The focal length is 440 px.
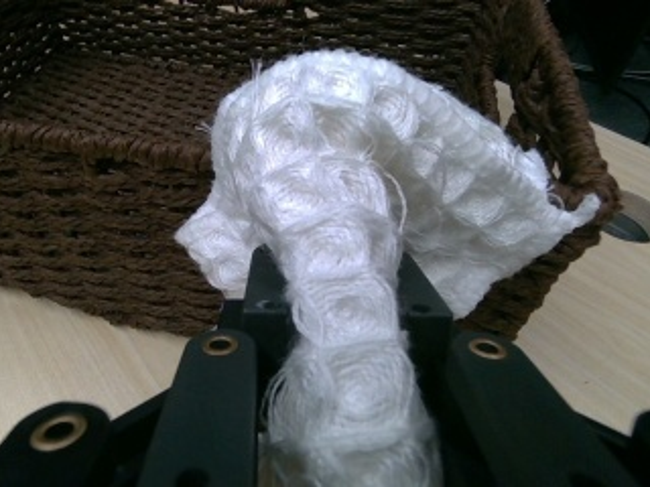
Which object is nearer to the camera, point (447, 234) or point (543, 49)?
point (447, 234)

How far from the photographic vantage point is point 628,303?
0.849ft

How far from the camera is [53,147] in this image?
0.140 metres

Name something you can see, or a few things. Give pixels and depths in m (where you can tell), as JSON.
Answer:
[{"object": "cloth", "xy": [362, 153]}, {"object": "basket wall", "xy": [27, 191], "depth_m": 0.165}]

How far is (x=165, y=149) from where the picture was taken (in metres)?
0.134

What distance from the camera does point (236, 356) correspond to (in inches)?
2.65

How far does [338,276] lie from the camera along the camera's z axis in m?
0.076

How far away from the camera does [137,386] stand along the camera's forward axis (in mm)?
209

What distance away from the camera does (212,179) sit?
14.3cm

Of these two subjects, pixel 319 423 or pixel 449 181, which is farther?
pixel 449 181

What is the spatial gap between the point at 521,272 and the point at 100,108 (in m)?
0.342

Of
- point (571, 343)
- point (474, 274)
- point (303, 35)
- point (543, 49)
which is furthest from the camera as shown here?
point (303, 35)

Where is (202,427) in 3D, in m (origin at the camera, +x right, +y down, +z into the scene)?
(-0.015, 0.023, 0.053)

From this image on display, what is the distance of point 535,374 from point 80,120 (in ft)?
1.218

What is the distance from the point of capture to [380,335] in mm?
72

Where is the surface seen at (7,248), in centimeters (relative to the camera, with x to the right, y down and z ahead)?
(-15.3, 0.2, 19.8)

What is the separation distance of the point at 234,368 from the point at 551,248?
98 mm

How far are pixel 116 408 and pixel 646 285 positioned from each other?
0.966 ft
